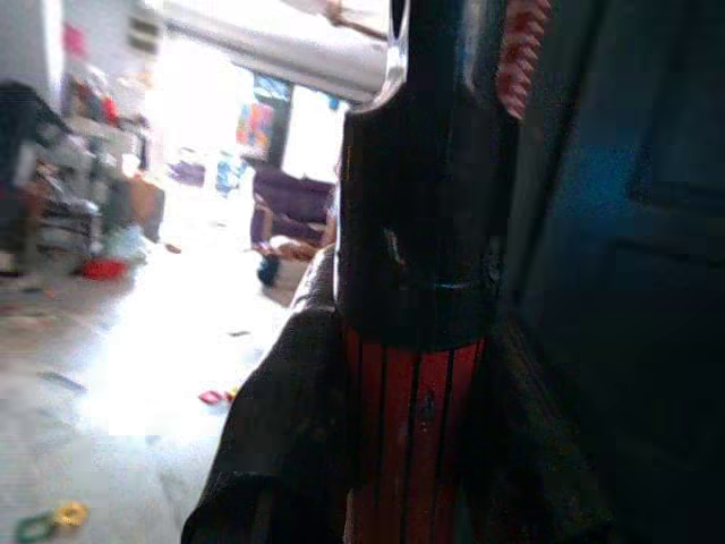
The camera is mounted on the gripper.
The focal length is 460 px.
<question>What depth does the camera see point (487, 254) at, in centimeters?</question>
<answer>6.1</answer>
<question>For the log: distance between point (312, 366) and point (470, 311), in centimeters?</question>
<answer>2.3</answer>
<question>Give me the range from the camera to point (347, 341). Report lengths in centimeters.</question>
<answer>6.7</answer>
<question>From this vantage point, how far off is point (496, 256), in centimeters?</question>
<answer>6.3</answer>
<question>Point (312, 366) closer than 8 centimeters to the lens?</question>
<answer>yes</answer>
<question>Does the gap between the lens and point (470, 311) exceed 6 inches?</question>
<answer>no</answer>
